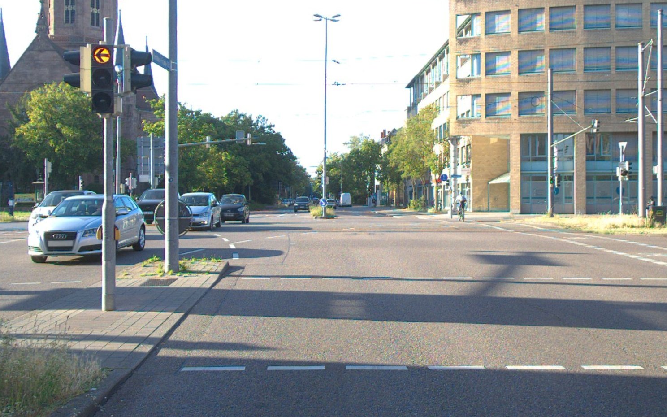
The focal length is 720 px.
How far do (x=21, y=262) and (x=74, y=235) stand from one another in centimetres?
163

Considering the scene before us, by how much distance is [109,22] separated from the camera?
911cm

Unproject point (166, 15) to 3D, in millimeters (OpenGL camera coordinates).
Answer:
(-2984, 3304, -12918)

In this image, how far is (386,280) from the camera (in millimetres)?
12197

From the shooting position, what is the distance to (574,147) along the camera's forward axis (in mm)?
62697

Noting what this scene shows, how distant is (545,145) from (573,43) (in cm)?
875

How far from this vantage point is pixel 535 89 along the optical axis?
63.4 m

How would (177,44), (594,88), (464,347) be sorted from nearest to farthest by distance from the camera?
(464,347), (177,44), (594,88)

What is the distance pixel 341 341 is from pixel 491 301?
133 inches

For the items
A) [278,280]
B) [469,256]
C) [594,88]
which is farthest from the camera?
[594,88]

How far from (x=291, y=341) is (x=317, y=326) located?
0.76 m

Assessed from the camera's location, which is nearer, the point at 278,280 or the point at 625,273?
the point at 278,280

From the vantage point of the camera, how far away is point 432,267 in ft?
46.4

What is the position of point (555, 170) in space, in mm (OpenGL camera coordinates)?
(19513, 3210, -63498)

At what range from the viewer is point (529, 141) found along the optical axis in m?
64.2

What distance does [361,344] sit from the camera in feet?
23.8

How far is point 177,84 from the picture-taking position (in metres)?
13.0

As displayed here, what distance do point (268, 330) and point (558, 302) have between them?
4.27 meters

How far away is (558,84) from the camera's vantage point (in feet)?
206

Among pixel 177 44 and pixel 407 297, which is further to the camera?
pixel 177 44

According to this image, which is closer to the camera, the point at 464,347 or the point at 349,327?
the point at 464,347

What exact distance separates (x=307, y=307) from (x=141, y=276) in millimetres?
4429

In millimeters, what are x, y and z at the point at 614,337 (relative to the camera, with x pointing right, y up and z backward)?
(2949, -1295, -7598)
